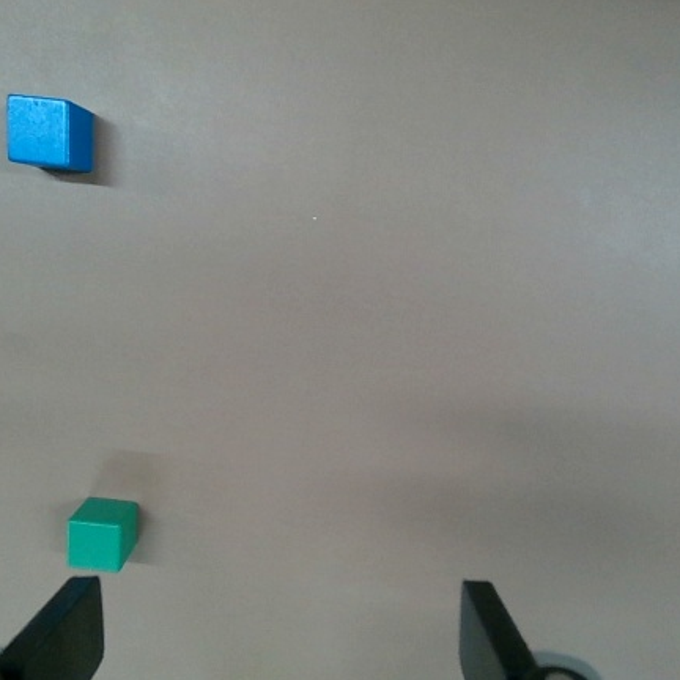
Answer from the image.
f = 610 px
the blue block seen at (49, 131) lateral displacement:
200mm to the left
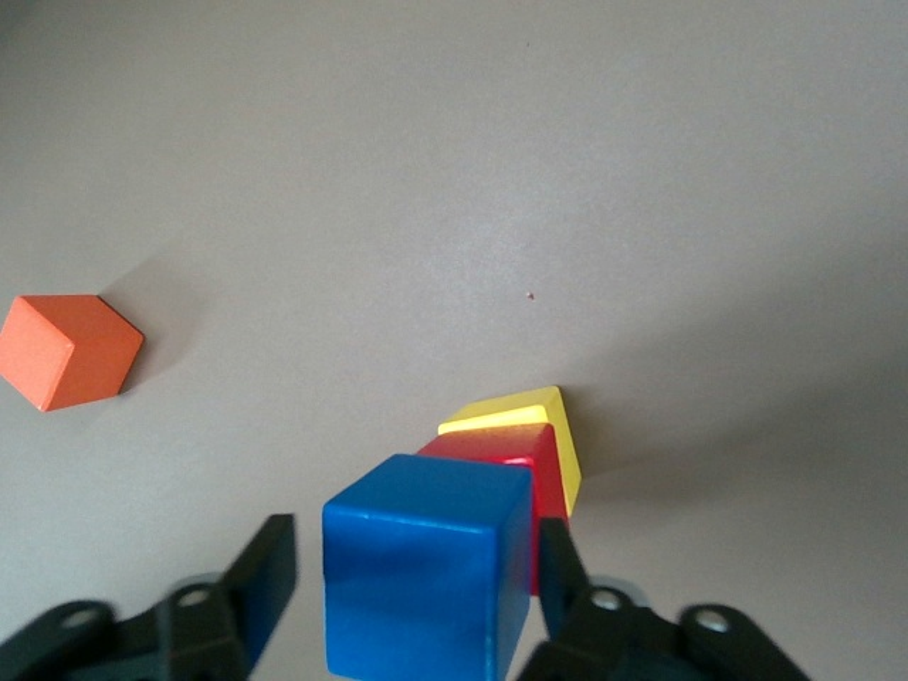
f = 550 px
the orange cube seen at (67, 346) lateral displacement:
198mm to the left
